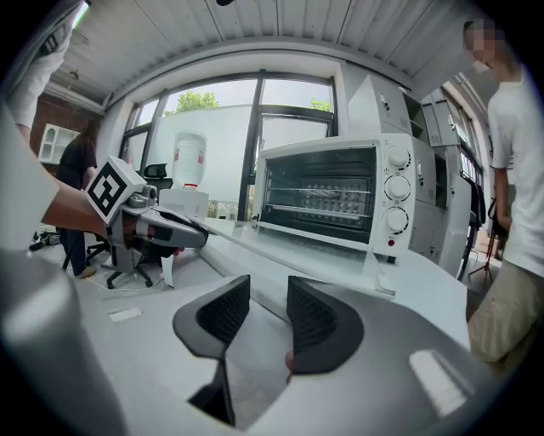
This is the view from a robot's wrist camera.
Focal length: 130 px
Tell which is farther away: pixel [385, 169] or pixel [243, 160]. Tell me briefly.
Pixel [243, 160] is the farther one.
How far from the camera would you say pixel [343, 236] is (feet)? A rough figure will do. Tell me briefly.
1 ft, roughly.
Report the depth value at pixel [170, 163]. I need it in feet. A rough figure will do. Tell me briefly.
Estimated at 5 ft.
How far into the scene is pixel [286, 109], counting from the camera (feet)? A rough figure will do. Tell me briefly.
4 ft from the camera.
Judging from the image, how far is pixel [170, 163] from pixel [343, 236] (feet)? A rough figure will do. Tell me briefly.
Somewhere around 7 ft.
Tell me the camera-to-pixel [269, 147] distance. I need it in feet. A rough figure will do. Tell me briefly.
Maybe 5 ft.
